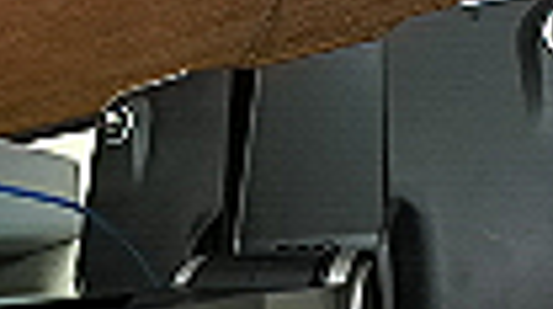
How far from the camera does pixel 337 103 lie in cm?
54.6

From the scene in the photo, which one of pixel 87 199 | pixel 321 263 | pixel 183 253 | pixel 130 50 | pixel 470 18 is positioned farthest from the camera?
pixel 130 50

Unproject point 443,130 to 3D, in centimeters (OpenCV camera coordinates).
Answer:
(15.7, -2.2, 44.1)

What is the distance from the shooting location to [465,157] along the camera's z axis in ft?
1.399

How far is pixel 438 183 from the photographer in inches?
16.86

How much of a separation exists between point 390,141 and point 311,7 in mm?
463

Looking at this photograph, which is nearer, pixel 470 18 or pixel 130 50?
pixel 470 18

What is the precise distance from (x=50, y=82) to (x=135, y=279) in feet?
2.471

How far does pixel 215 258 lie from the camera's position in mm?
429

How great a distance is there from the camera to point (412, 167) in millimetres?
442

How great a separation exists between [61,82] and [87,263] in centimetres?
65.0

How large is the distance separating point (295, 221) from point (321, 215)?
0.033 meters

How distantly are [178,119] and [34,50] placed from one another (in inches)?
30.54

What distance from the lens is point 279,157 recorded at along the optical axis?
1.848ft

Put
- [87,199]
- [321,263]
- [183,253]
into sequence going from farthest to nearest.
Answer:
1. [87,199]
2. [183,253]
3. [321,263]

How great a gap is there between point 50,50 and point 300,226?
36.50 inches

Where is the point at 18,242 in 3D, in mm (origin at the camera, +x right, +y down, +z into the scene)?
(-475, 163, 915)

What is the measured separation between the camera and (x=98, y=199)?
64.9cm

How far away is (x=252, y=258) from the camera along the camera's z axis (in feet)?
1.301

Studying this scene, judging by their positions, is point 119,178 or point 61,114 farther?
point 61,114

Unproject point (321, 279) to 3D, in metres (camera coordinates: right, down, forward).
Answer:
(0.035, 0.095, 0.361)

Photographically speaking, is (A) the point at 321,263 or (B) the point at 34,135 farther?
(B) the point at 34,135

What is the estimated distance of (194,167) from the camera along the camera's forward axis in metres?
0.581
